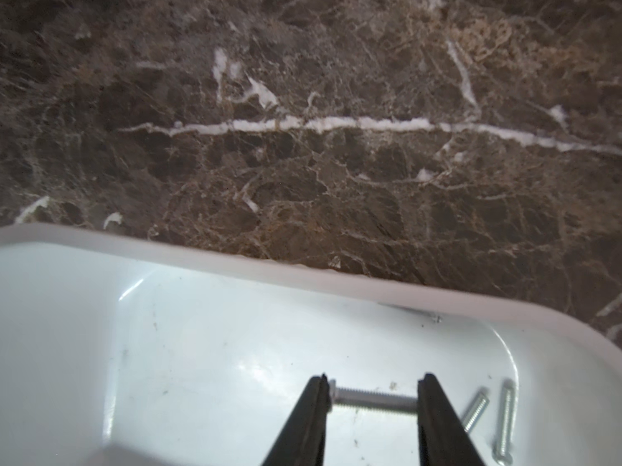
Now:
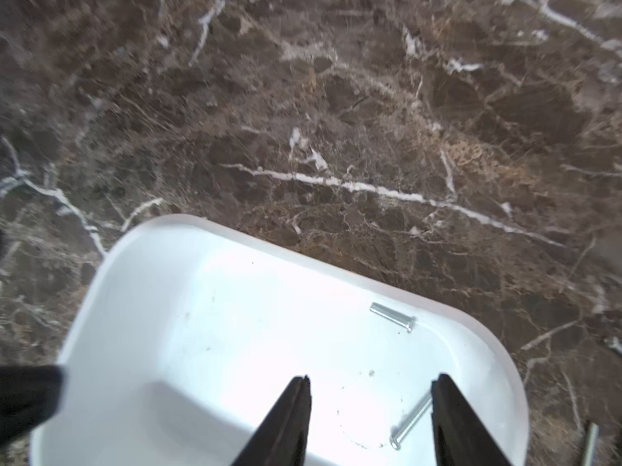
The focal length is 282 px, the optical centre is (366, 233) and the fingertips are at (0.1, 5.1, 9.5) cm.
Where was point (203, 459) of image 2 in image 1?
out of view
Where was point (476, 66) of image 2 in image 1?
out of view
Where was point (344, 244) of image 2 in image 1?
[324, 214]
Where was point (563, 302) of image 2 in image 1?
out of view
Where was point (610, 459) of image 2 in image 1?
out of view
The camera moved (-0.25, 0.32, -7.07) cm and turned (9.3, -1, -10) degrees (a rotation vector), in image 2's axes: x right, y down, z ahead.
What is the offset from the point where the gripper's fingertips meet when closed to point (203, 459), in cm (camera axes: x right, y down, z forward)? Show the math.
In image 1: out of view, so can't triangulate
Estimated depth ≈ 19.5 cm
Right of the camera ≈ -11.3 cm
Down from the camera ≈ 14.6 cm
From the fingertips = (right, down, depth) - fingertips = (-11.3, 14.6, 19.5) - (0.1, 5.1, 9.5) = (-11.4, 9.5, 10.0) cm
Between the fingers? no
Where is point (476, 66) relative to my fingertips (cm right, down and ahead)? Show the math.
In image 1: out of view, so can't triangulate
Estimated depth ≈ 23.6 cm
Right of the camera ≈ 9.2 cm
Down from the camera ≈ -13.1 cm
From the fingertips = (right, down, depth) - fingertips = (9.2, -13.1, 23.6) - (0.1, 5.1, 9.5) = (9.1, -18.2, 14.1) cm
Between the fingers? no
